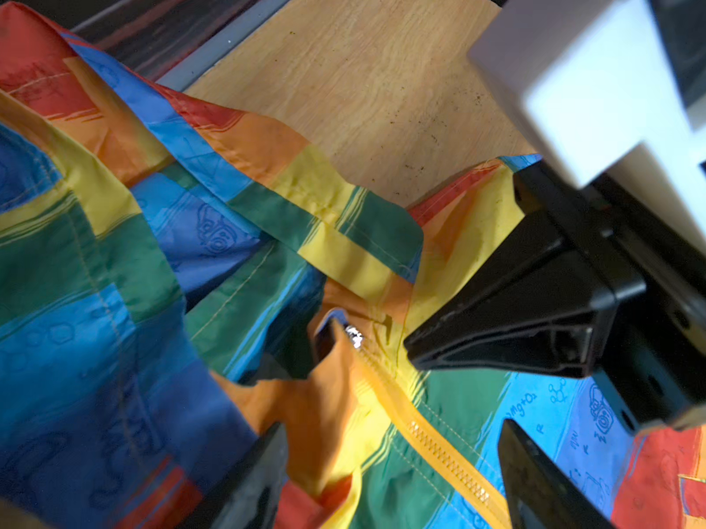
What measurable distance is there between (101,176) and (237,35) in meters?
0.181

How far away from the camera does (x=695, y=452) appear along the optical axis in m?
0.215

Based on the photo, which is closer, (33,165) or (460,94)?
(33,165)

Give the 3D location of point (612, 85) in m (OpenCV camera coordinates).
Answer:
(0.046, -0.030, 0.048)

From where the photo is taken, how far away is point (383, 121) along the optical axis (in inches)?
10.76

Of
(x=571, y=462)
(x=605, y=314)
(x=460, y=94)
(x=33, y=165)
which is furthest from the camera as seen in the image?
(x=460, y=94)

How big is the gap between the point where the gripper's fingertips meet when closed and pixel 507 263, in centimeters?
7.3

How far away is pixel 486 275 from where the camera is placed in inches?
4.47

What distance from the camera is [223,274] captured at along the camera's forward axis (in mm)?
178

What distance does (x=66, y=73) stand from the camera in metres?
0.186

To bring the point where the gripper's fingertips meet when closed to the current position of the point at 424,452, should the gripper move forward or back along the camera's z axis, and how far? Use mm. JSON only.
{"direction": "forward", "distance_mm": 79}

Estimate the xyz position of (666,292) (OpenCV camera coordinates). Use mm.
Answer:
(94, 8, 80)

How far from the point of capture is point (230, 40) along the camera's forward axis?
10.62 inches

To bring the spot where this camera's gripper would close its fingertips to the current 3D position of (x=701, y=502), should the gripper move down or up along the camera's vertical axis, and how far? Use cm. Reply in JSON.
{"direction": "down", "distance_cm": 12.1}

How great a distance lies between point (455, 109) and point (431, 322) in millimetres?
262

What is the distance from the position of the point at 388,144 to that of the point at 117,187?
7.62 inches

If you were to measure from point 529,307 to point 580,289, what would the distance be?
0.053ft

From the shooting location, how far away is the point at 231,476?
0.267 feet

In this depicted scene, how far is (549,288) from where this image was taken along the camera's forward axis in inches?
3.74

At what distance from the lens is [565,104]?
49 millimetres

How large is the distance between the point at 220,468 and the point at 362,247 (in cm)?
14.7

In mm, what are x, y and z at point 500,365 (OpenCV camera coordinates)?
(61, 39, 117)

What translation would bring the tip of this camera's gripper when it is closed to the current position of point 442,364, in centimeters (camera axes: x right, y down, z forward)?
(3.0, -0.9, 3.2)

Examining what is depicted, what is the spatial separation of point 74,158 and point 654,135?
0.238 m

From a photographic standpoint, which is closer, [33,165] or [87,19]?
[33,165]

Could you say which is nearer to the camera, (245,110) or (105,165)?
(105,165)

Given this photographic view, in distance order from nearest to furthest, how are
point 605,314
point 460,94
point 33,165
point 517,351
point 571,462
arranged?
1. point 605,314
2. point 517,351
3. point 33,165
4. point 571,462
5. point 460,94
